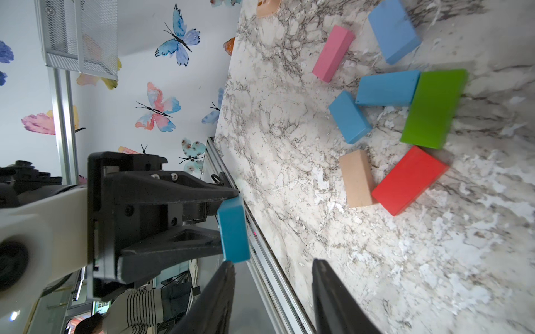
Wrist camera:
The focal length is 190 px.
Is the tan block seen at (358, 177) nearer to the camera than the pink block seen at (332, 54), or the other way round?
the tan block

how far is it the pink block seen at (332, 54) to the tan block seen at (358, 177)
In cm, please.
15.6 centimeters

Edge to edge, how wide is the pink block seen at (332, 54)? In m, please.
0.031 meters

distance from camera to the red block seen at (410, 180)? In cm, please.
17.3 centimeters

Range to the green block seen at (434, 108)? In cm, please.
16.0 centimeters

